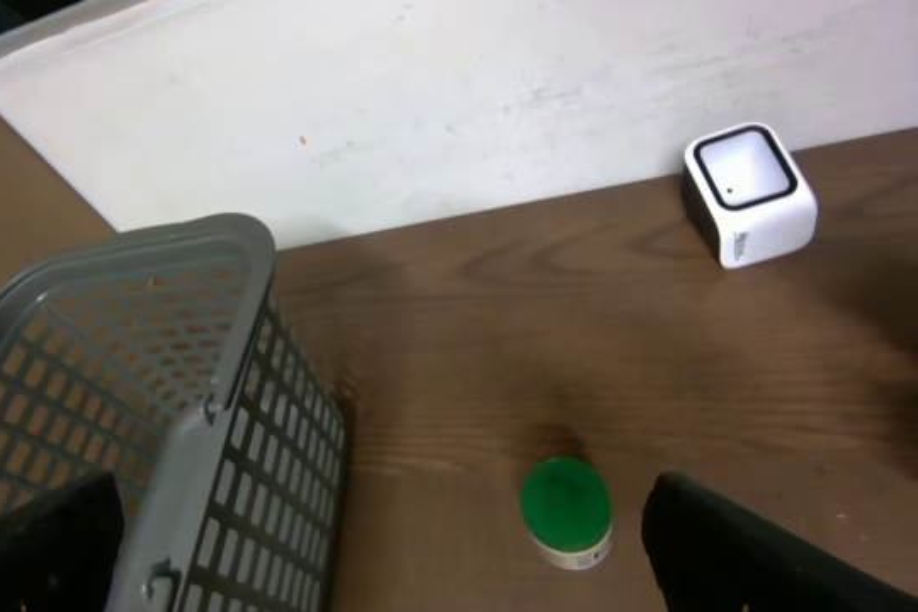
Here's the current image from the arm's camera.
**Question:** Looking at this frame, should the TCP go left to align with the ribbed green cap?
**Answer:** No

**Question:** Suppose you drive the end effector forward by 0.14 meters. Would you still come up short of the ribbed green cap?
**Answer:** Yes

